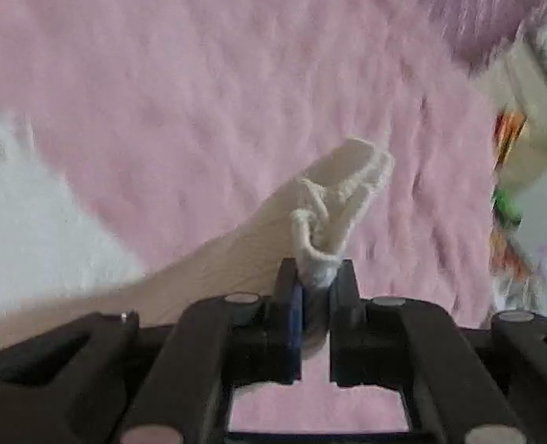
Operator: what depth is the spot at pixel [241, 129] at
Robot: The depth is 0.688m.
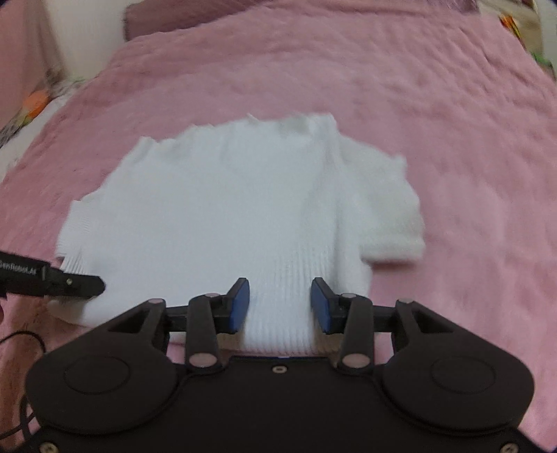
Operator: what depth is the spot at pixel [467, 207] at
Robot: The depth is 0.202m.
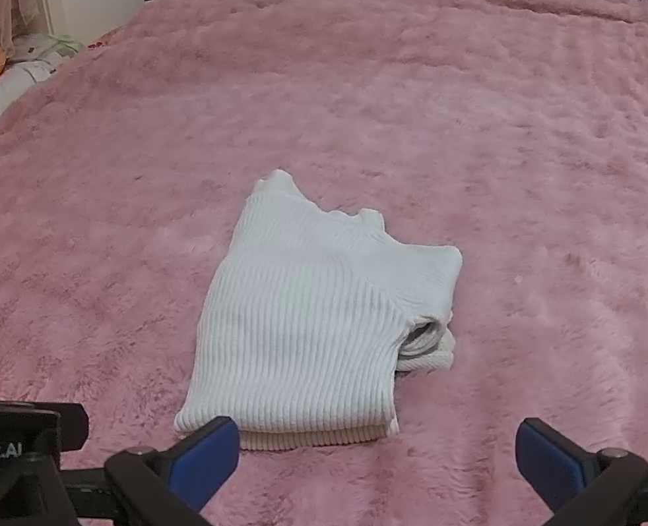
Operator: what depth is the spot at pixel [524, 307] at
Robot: The depth is 0.395m.
